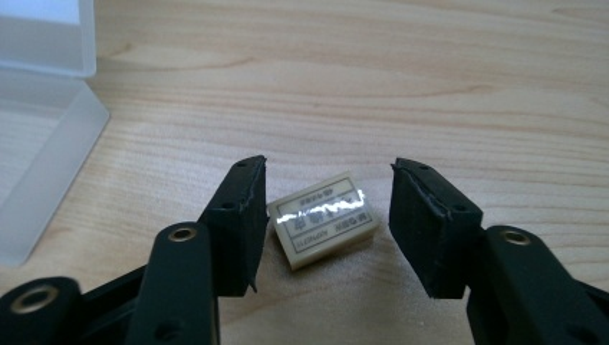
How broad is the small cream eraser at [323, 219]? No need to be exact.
roughly 22 mm
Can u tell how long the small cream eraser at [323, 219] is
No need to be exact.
close to 32 mm
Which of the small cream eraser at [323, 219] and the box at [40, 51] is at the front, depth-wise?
The small cream eraser is closest.
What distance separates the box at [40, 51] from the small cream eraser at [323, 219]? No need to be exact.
My estimate is 133 mm.
